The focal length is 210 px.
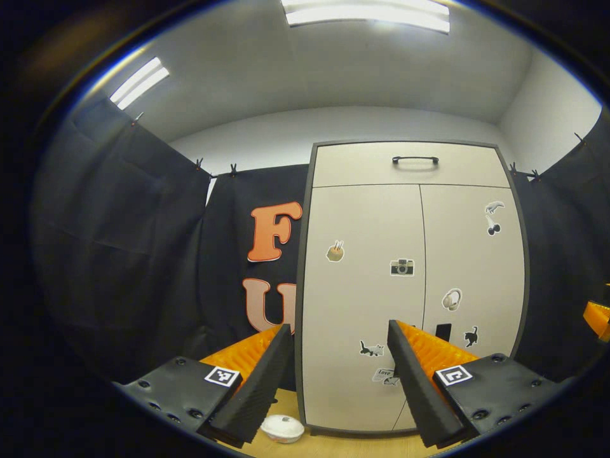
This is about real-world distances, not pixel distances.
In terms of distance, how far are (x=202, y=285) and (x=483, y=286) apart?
117.0cm

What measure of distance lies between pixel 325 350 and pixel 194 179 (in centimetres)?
115.9

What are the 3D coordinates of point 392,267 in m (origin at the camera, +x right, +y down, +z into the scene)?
(0.175, 0.089, 0.377)

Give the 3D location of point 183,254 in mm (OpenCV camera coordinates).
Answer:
(-647, 144, 932)

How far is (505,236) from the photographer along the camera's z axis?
0.973 ft

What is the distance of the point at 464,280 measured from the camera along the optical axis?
1.035 feet

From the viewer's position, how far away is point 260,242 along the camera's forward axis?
1021mm

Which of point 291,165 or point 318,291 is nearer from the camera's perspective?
point 318,291

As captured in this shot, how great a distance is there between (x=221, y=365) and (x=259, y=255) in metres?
0.941

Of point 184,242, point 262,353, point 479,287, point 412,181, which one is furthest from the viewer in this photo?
point 184,242

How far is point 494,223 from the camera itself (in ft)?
1.048

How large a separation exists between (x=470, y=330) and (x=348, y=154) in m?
0.580

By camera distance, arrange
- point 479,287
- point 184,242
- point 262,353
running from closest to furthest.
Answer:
point 262,353, point 479,287, point 184,242

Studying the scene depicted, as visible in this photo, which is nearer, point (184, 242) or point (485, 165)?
point (485, 165)

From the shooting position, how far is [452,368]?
0.054m

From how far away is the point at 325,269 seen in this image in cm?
43.0

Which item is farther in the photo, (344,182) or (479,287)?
(344,182)

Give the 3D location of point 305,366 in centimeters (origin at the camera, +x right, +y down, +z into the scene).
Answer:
(-1.4, 36.0, 37.4)

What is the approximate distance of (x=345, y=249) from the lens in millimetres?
427

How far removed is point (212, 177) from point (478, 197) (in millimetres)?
1399

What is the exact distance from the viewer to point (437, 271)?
0.339 metres

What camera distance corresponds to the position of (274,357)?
10.1cm

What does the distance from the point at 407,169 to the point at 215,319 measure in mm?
1139
